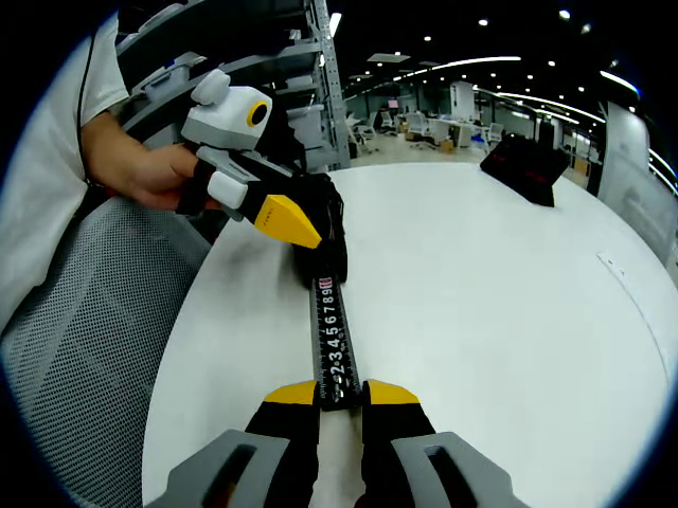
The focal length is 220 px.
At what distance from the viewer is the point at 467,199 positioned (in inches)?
12.20

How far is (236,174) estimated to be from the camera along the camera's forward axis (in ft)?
0.49

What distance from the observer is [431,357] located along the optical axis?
5.29 inches

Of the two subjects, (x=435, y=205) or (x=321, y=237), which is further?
(x=435, y=205)

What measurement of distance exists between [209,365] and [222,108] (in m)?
0.21

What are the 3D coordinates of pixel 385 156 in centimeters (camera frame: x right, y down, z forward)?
(74.7, -196.2, 349.2)

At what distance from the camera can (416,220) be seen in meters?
0.27

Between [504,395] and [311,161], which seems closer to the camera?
[504,395]

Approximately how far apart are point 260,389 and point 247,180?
15.2 cm

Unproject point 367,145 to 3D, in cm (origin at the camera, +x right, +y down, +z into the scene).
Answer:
(52.8, -260.6, 419.7)

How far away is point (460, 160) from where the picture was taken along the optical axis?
10.220 ft

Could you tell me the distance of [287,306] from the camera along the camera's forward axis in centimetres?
19.0

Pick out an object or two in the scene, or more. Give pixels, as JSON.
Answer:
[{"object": "grey mesh chair", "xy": [73, 350]}]

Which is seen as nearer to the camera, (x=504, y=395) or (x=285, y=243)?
(x=504, y=395)

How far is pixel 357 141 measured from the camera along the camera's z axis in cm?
440.5

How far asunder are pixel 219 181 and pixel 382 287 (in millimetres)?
162

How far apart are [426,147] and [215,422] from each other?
191.60 inches

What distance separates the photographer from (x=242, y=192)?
14.8 centimetres
